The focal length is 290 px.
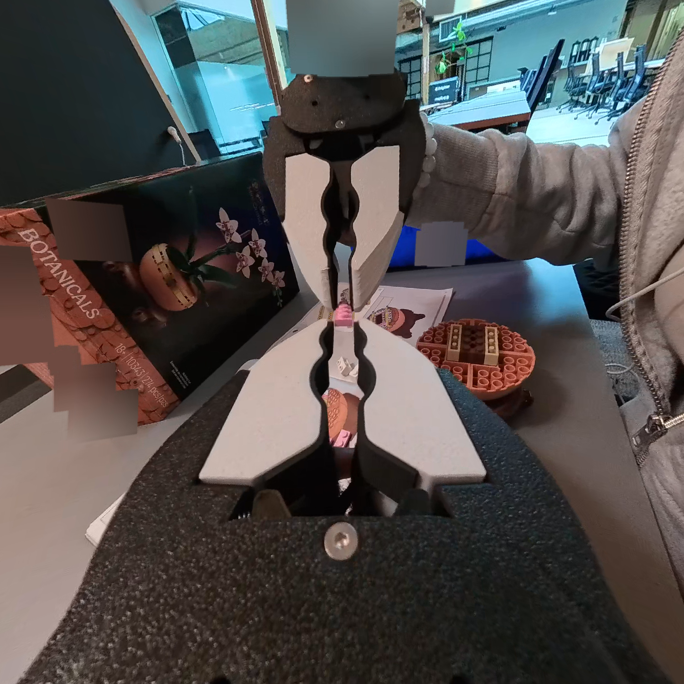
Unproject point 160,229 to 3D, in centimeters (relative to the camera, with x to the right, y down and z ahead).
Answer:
(-16.0, -9.9, 25.3)

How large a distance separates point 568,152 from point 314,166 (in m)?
0.239

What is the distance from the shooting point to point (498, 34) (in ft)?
15.990

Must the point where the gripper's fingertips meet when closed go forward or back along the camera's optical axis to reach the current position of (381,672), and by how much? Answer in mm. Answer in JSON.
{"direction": "back", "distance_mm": 107}

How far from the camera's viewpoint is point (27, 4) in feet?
0.898

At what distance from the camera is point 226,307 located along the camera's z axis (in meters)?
0.331

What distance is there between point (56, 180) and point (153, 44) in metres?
5.852

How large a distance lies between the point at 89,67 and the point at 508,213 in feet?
1.518

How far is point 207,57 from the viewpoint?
4185 mm

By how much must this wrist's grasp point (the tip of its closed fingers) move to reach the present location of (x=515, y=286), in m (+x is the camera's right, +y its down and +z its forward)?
(0.225, -0.063, 0.228)

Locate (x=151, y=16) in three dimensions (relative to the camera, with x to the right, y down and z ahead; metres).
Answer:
(-2.588, -4.437, 3.908)

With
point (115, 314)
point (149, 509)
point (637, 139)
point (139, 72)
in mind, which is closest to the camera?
point (149, 509)

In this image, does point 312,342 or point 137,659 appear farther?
point 312,342

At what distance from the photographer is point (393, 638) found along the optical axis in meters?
0.040

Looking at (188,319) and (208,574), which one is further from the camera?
(188,319)

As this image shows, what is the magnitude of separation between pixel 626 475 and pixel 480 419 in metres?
0.187

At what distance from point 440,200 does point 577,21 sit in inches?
298.66

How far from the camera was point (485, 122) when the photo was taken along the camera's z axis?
4.578 feet

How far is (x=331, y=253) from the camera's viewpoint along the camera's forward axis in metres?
0.157

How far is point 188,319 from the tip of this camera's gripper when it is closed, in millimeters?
214

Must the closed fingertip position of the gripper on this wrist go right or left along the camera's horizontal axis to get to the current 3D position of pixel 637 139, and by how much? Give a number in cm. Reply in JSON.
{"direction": "right", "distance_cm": 18.8}

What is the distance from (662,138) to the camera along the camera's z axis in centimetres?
16.6

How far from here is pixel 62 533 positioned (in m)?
0.208

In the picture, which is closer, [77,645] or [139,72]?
[77,645]

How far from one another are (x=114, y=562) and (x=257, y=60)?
6287 mm

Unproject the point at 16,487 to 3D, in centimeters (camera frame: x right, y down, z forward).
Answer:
(-27.8, 12.4, 24.5)

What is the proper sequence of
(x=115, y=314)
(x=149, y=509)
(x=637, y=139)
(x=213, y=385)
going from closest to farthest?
1. (x=149, y=509)
2. (x=637, y=139)
3. (x=115, y=314)
4. (x=213, y=385)
